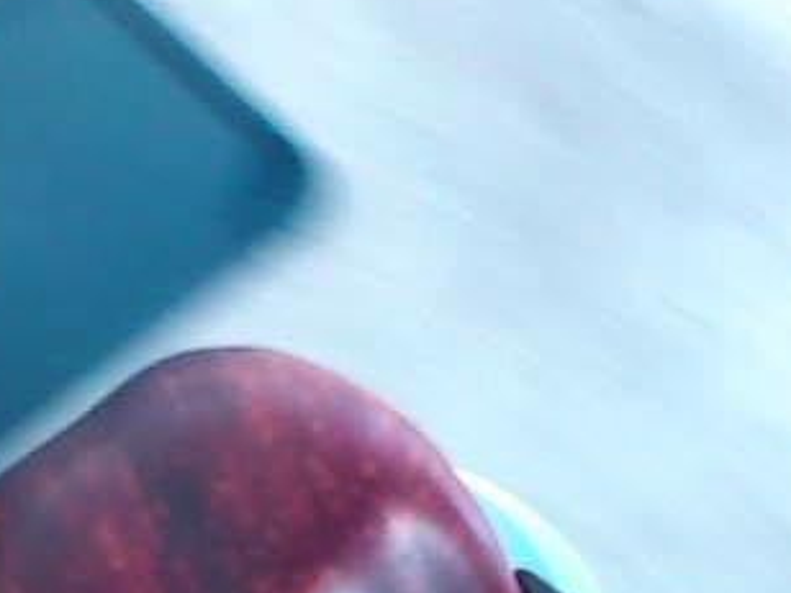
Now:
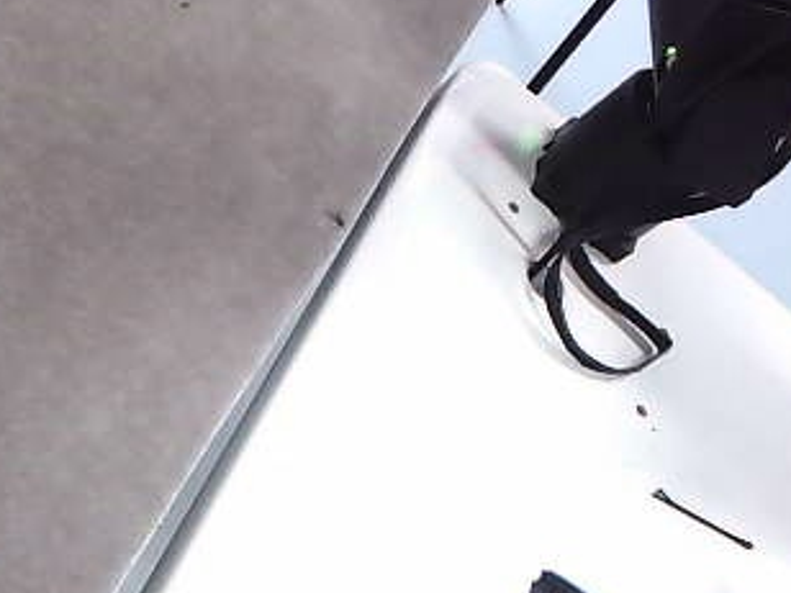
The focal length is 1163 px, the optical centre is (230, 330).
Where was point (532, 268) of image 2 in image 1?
out of view
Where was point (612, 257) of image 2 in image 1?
out of view
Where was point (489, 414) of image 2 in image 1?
out of view
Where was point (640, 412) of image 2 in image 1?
out of view
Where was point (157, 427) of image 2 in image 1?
out of view
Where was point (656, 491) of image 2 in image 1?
out of view
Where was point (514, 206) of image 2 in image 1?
out of view
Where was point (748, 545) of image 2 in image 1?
out of view
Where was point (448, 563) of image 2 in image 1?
out of view
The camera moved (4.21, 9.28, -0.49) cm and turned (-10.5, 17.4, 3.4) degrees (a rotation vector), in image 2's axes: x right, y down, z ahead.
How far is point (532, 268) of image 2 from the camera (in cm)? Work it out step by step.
In image 1: out of view, so can't triangulate
Depth by eye: about 51.3 cm
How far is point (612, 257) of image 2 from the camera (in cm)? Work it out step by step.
In image 1: out of view, so can't triangulate
Depth by eye: about 53.4 cm
